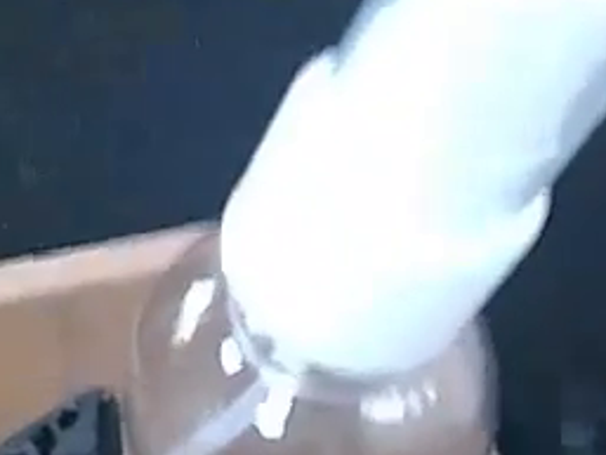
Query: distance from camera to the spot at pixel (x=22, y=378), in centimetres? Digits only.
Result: 18.0
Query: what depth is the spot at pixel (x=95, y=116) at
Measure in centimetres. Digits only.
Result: 23.7
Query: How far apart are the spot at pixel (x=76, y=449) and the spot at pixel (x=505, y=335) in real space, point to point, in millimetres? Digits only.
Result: 125
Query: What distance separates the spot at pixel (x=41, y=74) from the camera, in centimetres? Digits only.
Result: 24.2
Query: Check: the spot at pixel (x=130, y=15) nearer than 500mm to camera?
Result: yes
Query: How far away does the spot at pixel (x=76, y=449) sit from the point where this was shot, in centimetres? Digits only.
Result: 11.3
